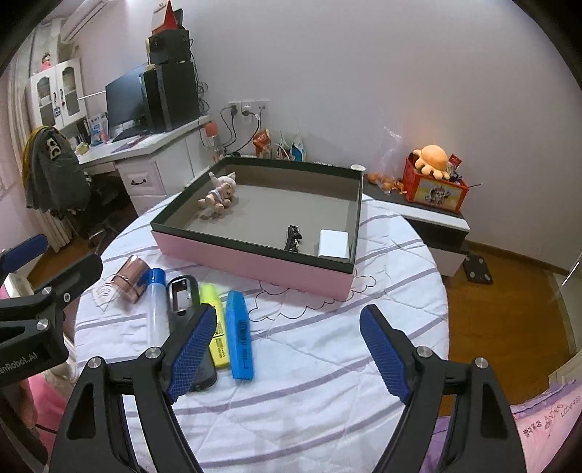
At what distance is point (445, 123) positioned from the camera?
80.6 cm

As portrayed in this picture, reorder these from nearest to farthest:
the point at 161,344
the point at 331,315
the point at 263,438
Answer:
the point at 263,438 < the point at 161,344 < the point at 331,315

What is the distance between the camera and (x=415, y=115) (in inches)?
33.15

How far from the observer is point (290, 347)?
0.211 meters

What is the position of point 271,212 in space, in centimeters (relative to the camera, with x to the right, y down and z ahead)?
(-2.6, -6.1, 37.1)

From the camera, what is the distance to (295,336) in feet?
0.723

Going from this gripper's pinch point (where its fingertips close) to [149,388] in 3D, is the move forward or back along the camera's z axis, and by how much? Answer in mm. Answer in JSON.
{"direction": "back", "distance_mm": 77}

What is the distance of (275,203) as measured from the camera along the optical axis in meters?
0.390

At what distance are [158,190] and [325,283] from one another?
0.976m

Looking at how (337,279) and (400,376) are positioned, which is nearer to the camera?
(400,376)

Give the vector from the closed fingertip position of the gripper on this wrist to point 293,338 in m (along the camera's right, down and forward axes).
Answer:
(0.006, 0.055, 0.089)

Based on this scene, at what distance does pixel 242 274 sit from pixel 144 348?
0.155m

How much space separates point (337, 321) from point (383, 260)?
0.383 feet

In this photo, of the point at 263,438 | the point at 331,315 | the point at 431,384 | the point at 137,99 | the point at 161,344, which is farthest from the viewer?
the point at 137,99

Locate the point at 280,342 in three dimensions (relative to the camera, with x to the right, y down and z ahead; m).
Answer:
(-0.006, 0.095, 0.216)

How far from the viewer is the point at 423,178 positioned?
862 mm

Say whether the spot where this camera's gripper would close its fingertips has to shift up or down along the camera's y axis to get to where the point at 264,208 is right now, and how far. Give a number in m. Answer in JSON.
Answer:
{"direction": "up", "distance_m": 0.106}

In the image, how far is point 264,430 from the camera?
14.7cm

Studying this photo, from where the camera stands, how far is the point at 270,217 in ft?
1.187

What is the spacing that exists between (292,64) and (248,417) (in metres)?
1.266

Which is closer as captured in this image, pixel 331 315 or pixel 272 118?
pixel 331 315

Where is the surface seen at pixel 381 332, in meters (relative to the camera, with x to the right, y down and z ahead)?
(0.041, 0.036, 0.086)

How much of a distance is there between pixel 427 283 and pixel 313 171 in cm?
27.4

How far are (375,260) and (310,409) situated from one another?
0.206 meters

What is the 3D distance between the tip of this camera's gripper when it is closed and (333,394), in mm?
113

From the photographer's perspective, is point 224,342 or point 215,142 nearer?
point 224,342

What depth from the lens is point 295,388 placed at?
0.179 metres
